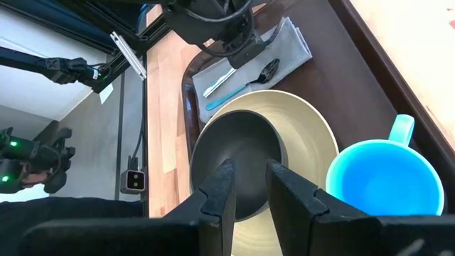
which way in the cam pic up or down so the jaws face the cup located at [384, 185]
Down
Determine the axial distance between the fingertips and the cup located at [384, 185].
119mm
